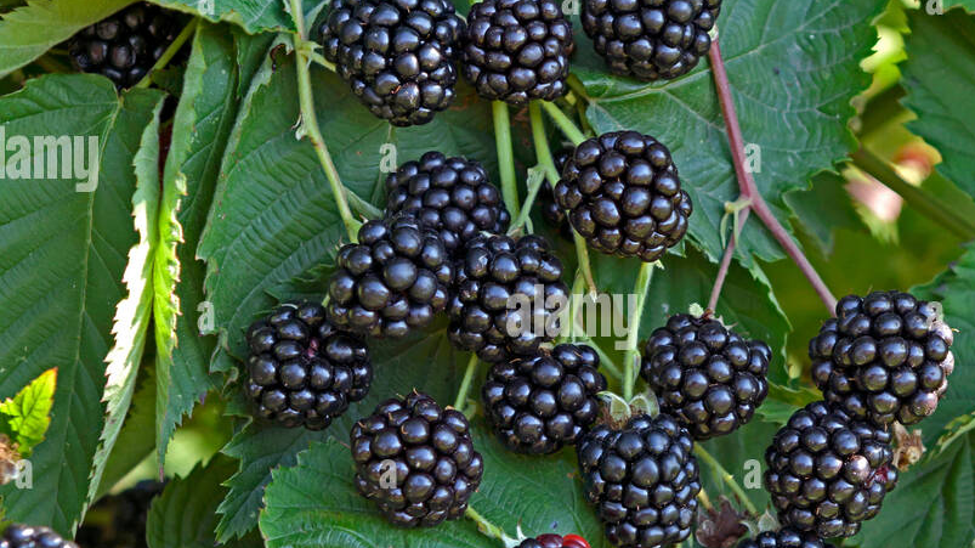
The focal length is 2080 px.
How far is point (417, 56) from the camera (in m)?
0.33
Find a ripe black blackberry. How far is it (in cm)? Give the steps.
Pixel: (884, 356)
Endpoints: (810, 352), (952, 360)
Apparent size = √((952 − 810)² + (360 − 352)²) = 142 px
Real size ≈ 2.3 cm
Distance from the camera = focal length × real size ÷ apparent size = 2080 × 2.3 ÷ 142 = 33.7 cm
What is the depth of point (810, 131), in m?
0.37
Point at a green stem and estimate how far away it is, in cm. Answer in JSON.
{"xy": [301, 37], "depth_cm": 33.6}
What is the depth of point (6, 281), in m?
0.34
